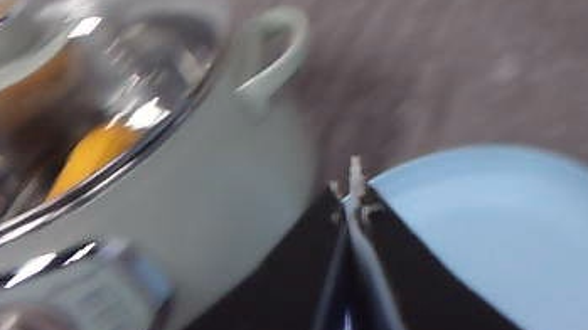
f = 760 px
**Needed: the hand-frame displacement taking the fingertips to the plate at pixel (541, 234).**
Right: 3.9 inches, then down: 6.1 inches, then forward: 8.5 inches

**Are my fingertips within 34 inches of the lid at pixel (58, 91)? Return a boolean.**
True

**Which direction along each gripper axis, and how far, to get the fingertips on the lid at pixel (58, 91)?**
Left: 7.6 inches, then down: 5.2 inches, then forward: 13.7 inches

